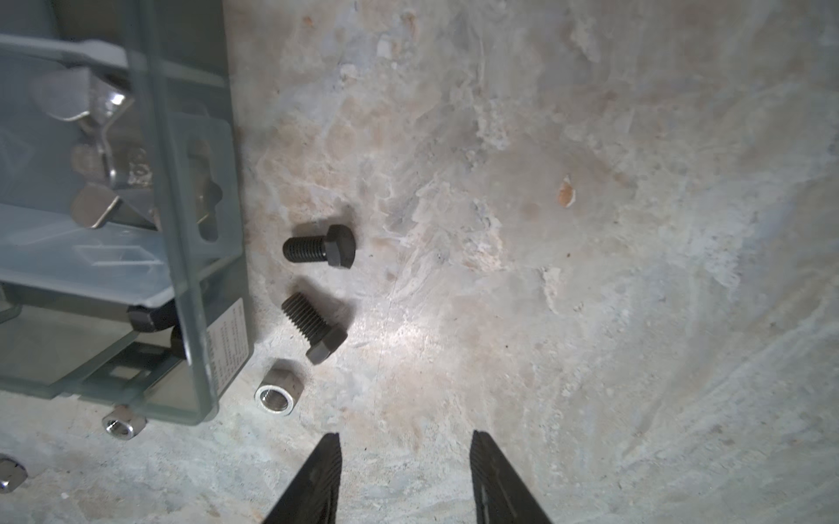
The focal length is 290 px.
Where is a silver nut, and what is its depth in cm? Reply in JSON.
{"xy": [123, 422], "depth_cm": 19.9}
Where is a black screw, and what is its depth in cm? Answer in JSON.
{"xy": [324, 335], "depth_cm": 14.8}
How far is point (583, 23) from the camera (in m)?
0.10
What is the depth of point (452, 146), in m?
0.12
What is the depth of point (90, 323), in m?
0.18
